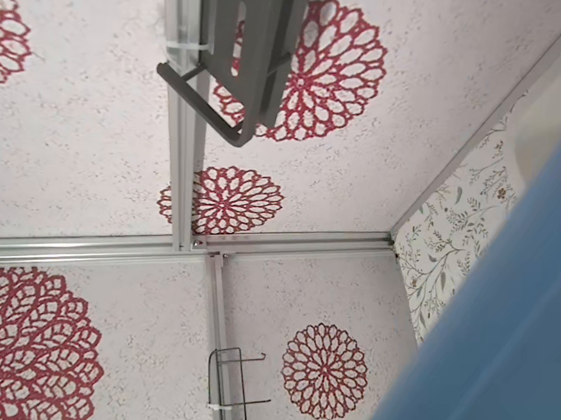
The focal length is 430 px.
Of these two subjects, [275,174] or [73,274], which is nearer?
[275,174]

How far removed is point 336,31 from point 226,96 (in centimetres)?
14.9

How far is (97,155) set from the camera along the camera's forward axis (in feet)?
1.98

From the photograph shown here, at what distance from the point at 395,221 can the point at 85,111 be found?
0.59 m

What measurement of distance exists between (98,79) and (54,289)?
409 millimetres

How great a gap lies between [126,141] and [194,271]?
30.1cm

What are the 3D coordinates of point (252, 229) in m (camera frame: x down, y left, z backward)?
(0.039, 0.051, -0.832)

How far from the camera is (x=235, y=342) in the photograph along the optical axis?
30.37 inches

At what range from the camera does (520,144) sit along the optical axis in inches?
12.82

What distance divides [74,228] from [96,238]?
41mm

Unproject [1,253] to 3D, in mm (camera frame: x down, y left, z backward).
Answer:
(74, 462, -749)

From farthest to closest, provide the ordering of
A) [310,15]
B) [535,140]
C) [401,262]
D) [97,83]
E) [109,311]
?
[401,262] → [109,311] → [97,83] → [310,15] → [535,140]

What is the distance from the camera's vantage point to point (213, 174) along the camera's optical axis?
673 mm

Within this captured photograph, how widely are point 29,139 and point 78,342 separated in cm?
32.7

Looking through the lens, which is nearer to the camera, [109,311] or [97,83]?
[97,83]

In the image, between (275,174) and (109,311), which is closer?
(275,174)

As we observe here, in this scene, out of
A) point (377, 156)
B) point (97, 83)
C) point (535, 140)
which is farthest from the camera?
point (377, 156)

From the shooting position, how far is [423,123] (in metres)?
0.63

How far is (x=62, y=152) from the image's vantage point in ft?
1.93

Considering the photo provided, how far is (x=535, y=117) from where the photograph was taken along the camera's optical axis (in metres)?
0.32

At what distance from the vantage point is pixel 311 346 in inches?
31.52

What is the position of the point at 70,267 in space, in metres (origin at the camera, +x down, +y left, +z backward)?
(0.099, 0.367, -0.778)

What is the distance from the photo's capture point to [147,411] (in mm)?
688
